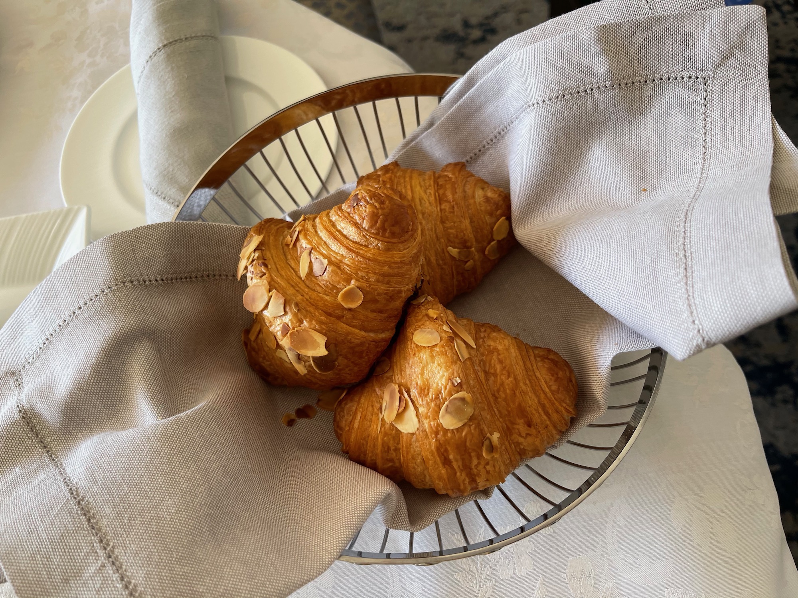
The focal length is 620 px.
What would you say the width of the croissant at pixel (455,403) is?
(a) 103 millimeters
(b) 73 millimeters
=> a
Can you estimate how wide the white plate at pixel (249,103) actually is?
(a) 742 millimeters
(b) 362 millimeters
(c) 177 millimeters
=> c
